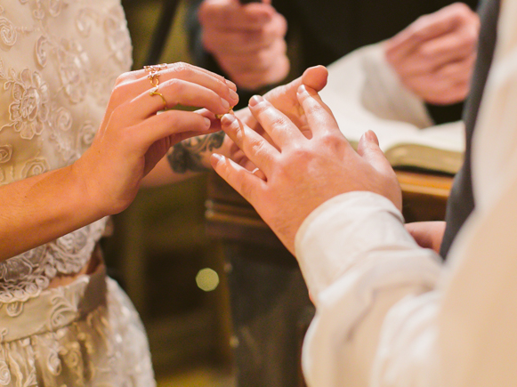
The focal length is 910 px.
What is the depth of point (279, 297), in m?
1.012
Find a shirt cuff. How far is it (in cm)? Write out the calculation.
Location: (347, 236)
Edges: (298, 262), (395, 208)
Apparent size = √((395 − 298)² + (262 − 208)²) = 111 px
Actual size ≈ 7.5 cm
Depth = focal length × actual size ÷ apparent size = 910 × 7.5 ÷ 111 = 61.5 cm
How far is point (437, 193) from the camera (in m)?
0.901
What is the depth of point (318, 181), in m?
0.636
